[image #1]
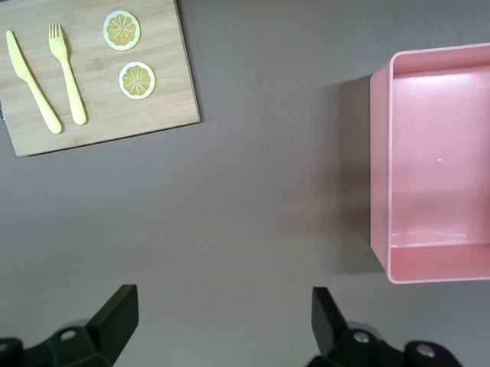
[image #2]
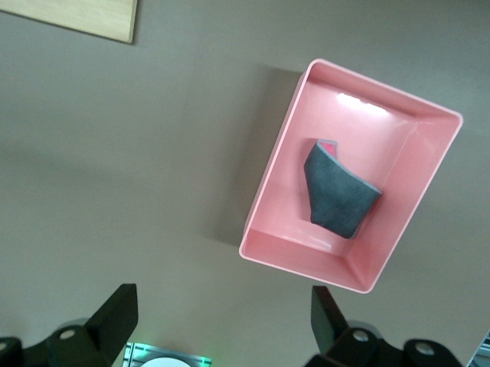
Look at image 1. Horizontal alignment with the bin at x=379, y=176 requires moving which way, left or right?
Right
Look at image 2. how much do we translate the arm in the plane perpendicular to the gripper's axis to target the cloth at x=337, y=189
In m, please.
0.178 m to the right, 0.007 m up
